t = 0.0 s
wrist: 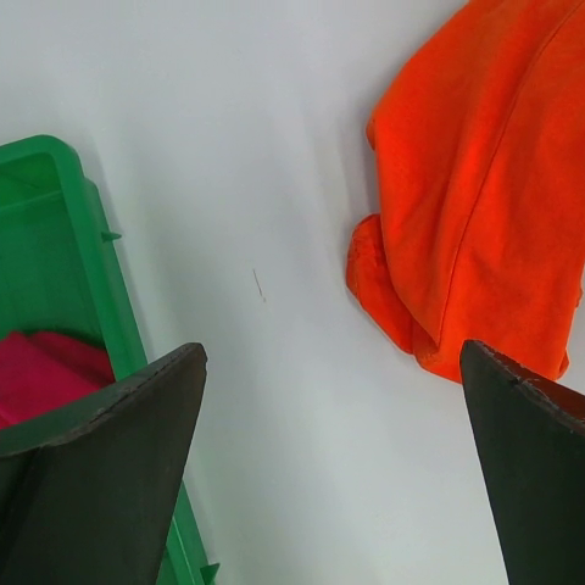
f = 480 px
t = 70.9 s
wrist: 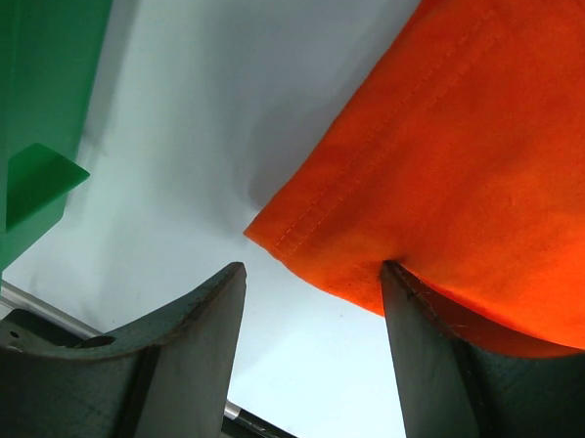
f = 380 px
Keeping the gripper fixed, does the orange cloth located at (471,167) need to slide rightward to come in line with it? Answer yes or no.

No

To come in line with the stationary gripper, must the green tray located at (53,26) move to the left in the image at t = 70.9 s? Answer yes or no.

No

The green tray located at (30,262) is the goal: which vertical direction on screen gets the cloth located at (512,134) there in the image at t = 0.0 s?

Down

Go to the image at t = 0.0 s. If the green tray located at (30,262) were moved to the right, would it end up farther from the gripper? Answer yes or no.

No

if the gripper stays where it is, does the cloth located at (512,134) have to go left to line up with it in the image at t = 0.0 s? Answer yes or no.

Yes

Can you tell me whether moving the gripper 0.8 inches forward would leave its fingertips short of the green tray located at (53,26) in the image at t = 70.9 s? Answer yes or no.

No

